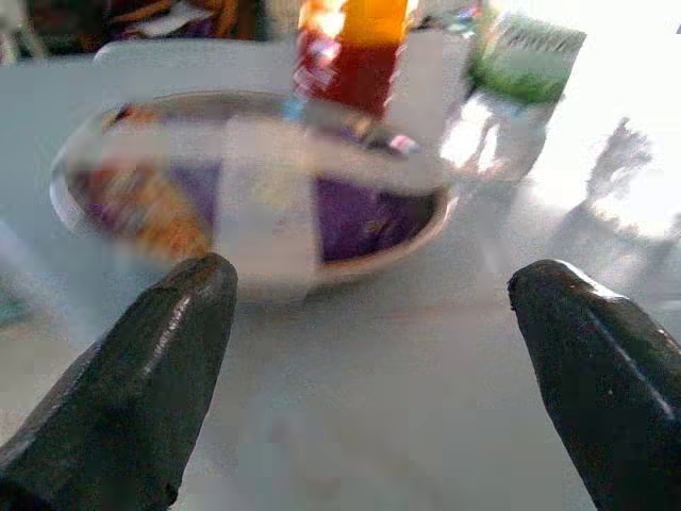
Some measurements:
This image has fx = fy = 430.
Can you tell how far the point at (603, 317) is from the camera?
around 0.069 meters
Is the point at (559, 79) further away from the camera than the point at (99, 435)? Write 1 for yes and 0 for no.
1
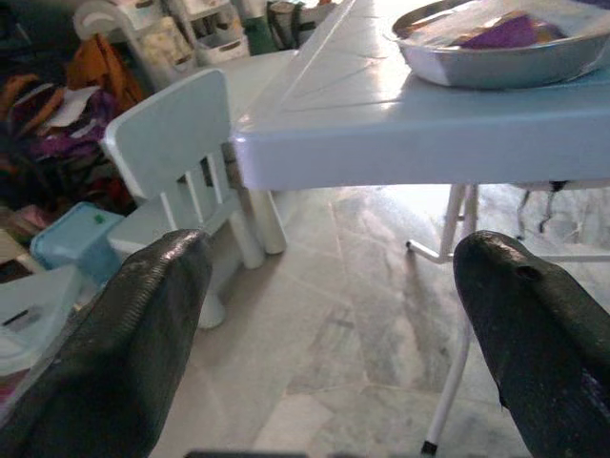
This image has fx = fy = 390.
Can you tell how far the point at (370, 344) is from the camera?
around 0.970 meters
Is the point at (400, 142) further away from the camera than the point at (151, 418)? Write 1 for yes and 0 for no.
1
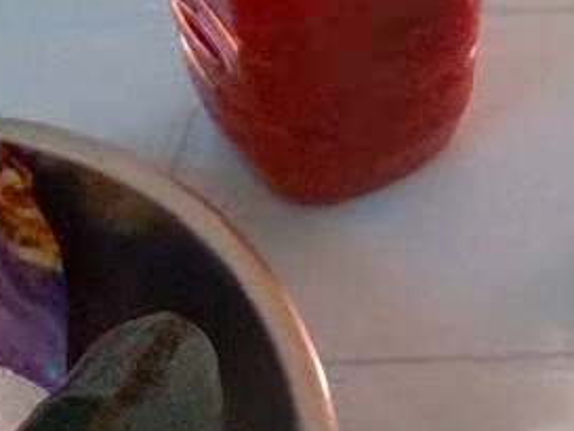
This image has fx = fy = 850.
Can you tell how far the point at (156, 116) is from the camera?
around 0.231 meters
Is the point at (287, 211) further away from the camera than the point at (261, 341)? Write 1 for yes and 0 for no.
1
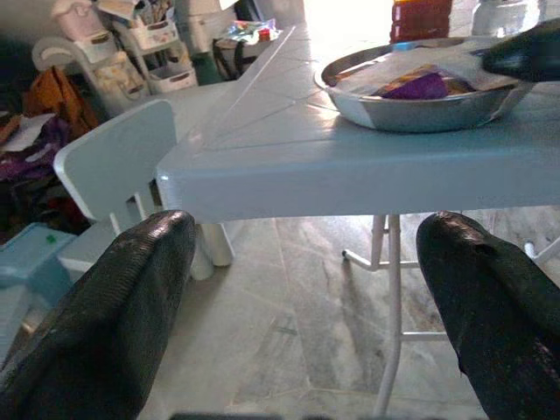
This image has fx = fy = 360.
Can you tell how far the point at (387, 194) is from the camera?
around 0.231 meters
Is the point at (398, 175) further away from the camera than the point at (154, 348)? Write 1 for yes and 0 for no.
1
